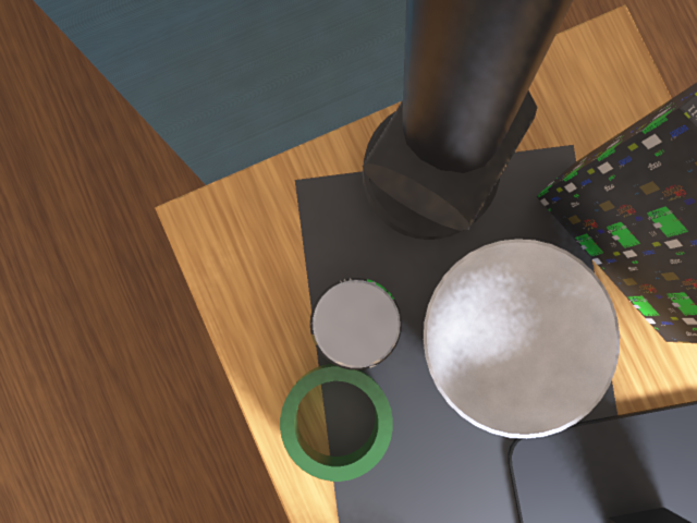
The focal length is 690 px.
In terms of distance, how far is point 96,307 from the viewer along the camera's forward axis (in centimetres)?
139.9

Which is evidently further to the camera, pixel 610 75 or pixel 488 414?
pixel 610 75

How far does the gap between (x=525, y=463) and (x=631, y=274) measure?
20.4cm

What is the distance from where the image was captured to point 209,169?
1320 millimetres

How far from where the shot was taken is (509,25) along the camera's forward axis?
0.286m

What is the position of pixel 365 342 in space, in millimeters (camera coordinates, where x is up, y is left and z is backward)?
(-68, -14, -576)

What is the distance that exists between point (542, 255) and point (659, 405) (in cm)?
19.3

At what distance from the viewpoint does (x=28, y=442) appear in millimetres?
1372

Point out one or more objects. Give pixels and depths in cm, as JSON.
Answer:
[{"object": "bowl", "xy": [522, 338], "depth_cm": 67.2}, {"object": "jar", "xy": [355, 324], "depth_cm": 57.7}]

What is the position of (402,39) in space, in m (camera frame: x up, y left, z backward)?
(0.352, -0.086, -1.092)

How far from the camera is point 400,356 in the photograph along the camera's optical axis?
672 mm

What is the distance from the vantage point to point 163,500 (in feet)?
4.490

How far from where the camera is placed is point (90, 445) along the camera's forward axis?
1375 mm

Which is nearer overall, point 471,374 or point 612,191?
point 612,191

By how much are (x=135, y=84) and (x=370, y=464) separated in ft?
1.761

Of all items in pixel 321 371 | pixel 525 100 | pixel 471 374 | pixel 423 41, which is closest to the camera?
pixel 423 41

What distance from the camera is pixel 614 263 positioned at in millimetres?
644

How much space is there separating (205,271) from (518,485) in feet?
1.197
